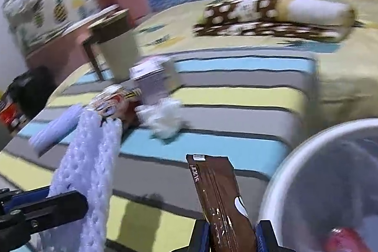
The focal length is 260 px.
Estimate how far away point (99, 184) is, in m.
0.159
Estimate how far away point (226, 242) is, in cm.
11.4
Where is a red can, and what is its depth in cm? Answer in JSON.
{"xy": [353, 251], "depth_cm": 27.2}
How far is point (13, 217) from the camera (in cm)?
10.3
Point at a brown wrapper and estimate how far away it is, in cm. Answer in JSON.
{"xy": [227, 234], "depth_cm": 11.6}
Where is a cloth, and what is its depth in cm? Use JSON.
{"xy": [218, 105], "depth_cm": 32.6}
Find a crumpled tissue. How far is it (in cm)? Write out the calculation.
Position in the image: (164, 117)
Endpoints: (145, 126), (182, 113)
Span in the image = √((182 - 145)² + (126 - 113)²) = 39 px
Actual span ≈ 4.5 cm
Distance from the camera = focal length × actual span / span in the image = 260 × 4.5 / 39 = 30.0 cm
